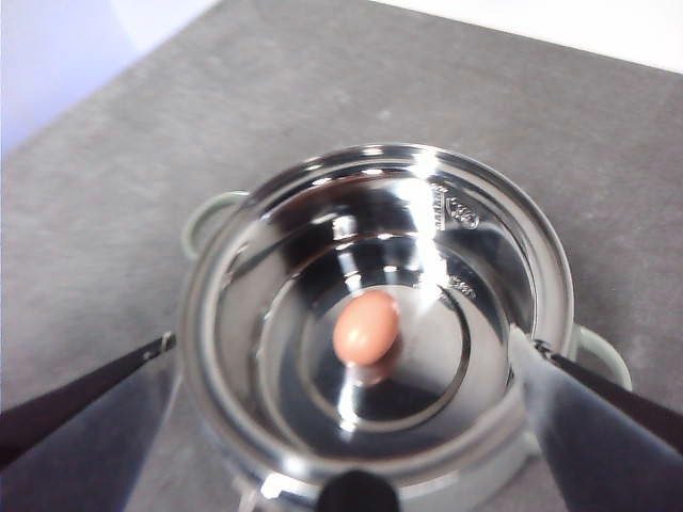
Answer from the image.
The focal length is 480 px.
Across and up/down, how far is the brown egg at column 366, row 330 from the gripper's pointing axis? 0.5 inches right / 3.8 inches down
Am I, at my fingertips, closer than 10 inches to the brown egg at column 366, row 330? yes
